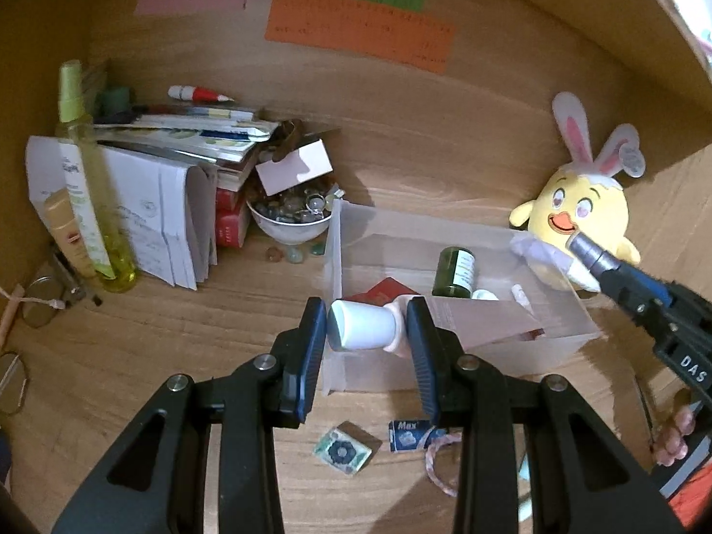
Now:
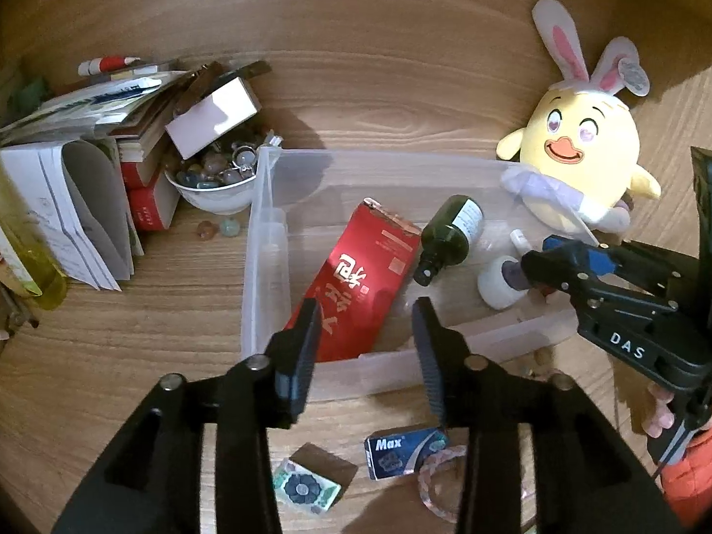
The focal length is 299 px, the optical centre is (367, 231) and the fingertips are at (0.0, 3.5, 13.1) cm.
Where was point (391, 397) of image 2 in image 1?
[410, 393]
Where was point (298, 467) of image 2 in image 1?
[340, 435]
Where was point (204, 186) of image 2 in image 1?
[282, 220]
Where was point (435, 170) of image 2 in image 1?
[456, 232]
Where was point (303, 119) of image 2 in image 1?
[359, 177]
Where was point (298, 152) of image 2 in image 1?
[358, 207]
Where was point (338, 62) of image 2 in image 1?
[392, 135]
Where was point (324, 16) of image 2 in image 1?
[386, 95]
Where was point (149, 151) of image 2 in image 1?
[241, 184]
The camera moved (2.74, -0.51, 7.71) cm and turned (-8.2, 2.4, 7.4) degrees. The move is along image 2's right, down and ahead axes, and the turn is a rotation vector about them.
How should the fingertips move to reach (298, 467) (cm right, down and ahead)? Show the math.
Same point in image 1: (340, 435)
Lens distortion: too large to triangulate
Depth by eye ≈ 11.8 cm
Right of the camera ≈ -3.7 cm
Down from the camera ≈ 12.5 cm
Offset = (right, down, depth) - fingertips = (-3.7, 12.5, 11.8) - (0.0, 3.5, 13.1) = (-3.7, 9.0, -1.3) cm
Between the fingers? no
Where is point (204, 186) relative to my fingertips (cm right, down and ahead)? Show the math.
Same point in image 1: (282, 220)
Lens distortion: too large to triangulate
Depth by eye ≈ 20.5 cm
Right of the camera ≈ -12.7 cm
Down from the camera ≈ -3.5 cm
Offset = (right, down, depth) - fingertips = (-12.7, -3.5, 20.5) - (0.0, 3.5, 13.1) = (-12.7, -7.0, 7.4) cm
Between the fingers? no
